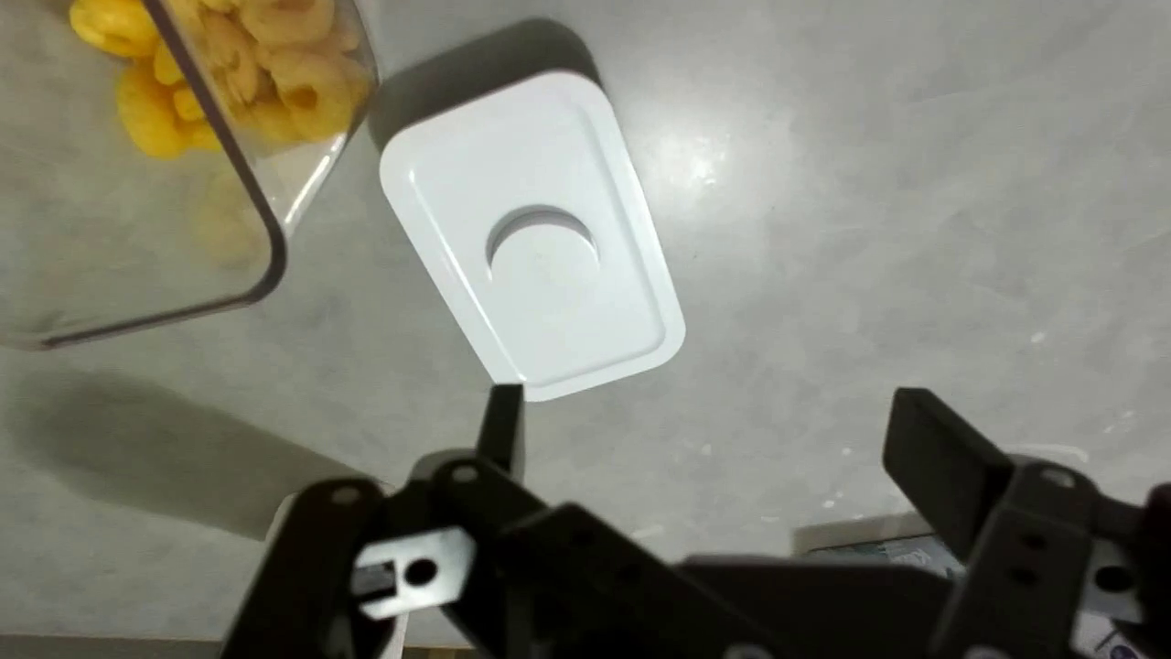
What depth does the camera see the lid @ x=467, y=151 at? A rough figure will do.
It's roughly 28 centimetres from the lens.
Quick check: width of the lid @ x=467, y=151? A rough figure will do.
roughly 10 centimetres
